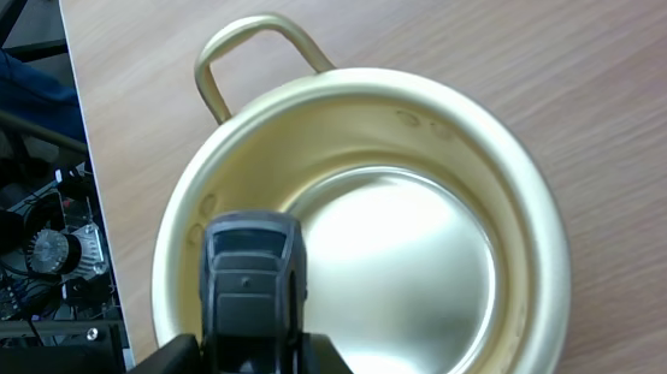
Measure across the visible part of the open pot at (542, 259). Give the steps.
Actual span ≈ 16.3 cm
Edge pixels: (185, 168), (570, 305)
Span in the image = √((570 − 185)² + (305 − 168)²) = 409 px
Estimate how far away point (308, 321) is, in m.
0.250
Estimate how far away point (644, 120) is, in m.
0.206
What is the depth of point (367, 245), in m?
0.243
